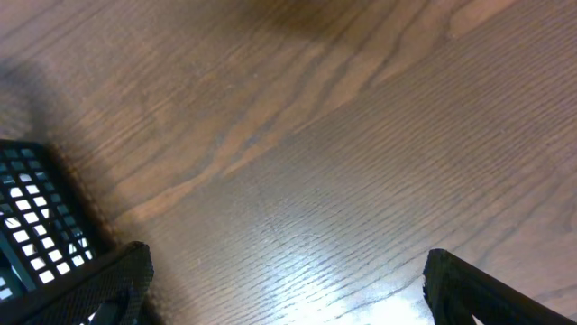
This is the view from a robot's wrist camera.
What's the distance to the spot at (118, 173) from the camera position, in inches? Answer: 11.0 inches.
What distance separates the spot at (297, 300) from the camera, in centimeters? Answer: 26.8 centimeters.
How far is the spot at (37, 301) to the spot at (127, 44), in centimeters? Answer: 26.3 centimeters.
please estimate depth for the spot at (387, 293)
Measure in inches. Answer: 10.1 inches.
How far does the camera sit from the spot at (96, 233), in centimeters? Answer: 28.2 centimeters.
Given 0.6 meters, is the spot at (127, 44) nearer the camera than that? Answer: Yes.
